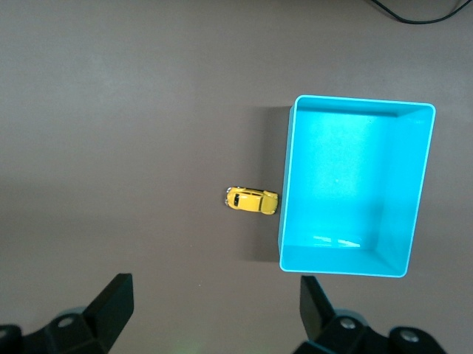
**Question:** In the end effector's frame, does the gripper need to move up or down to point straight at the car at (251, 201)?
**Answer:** Down.

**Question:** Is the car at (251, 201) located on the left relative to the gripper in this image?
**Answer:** No.

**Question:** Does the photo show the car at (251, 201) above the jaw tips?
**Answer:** Yes.

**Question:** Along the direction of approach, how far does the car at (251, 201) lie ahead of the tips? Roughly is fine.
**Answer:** 0.42 m.

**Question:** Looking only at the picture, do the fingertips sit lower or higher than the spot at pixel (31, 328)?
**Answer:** Higher.

